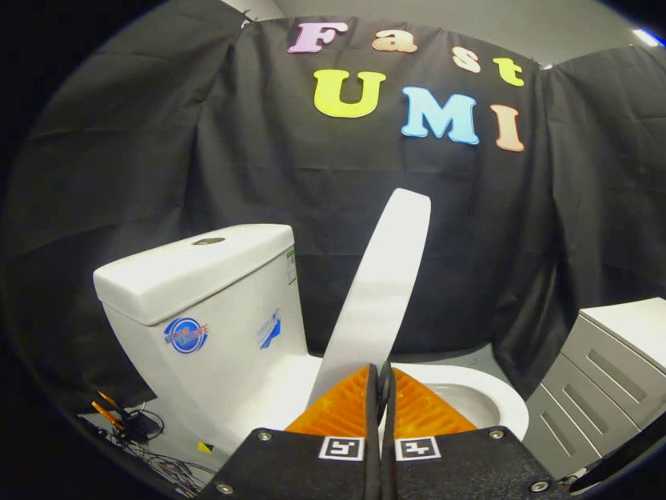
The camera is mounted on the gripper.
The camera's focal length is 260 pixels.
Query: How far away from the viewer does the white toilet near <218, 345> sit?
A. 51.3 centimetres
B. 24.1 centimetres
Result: B
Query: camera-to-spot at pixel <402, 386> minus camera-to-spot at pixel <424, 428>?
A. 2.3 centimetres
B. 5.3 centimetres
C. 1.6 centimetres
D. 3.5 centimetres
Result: D
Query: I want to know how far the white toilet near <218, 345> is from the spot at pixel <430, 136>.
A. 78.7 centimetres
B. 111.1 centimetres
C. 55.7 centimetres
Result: B
